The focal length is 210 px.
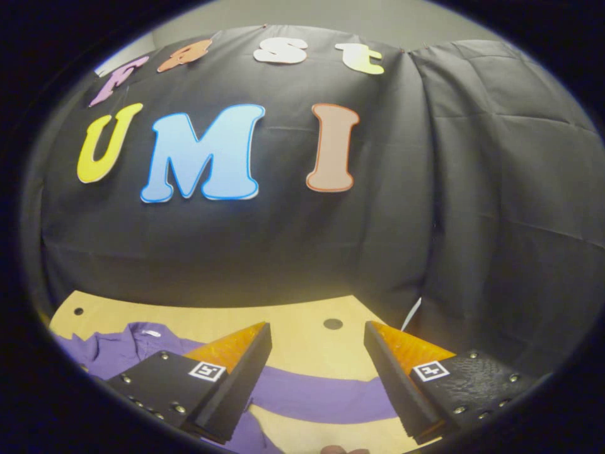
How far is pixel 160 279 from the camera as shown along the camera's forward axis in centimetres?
50.3

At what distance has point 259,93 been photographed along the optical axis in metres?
0.499

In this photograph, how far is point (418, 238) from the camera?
635 mm

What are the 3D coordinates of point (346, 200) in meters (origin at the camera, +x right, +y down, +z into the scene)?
(0.141, -0.097, 0.638)

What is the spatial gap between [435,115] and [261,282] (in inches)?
37.19

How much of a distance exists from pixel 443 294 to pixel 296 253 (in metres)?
0.536

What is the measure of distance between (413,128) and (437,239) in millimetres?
486

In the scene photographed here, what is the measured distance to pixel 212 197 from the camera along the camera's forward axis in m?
0.507

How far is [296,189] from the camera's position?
57.9 cm

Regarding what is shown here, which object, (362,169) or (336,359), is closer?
(336,359)

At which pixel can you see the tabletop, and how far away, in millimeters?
(295, 328), 477 millimeters

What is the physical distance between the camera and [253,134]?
1.673 ft

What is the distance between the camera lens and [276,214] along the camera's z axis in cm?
57.5

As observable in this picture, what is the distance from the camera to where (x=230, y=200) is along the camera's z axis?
52.8 centimetres

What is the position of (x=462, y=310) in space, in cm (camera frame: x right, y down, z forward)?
(51.4, 30.9, 44.9)

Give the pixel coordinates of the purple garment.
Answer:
(321,397)

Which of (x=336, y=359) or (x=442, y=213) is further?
(x=442, y=213)

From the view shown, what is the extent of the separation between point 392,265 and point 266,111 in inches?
28.17
